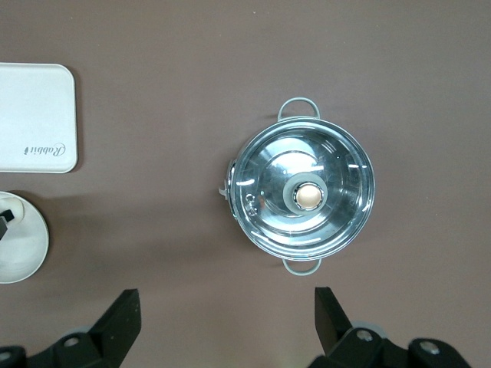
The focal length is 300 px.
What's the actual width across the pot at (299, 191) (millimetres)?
242 mm
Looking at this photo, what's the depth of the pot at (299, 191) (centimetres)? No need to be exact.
45 cm
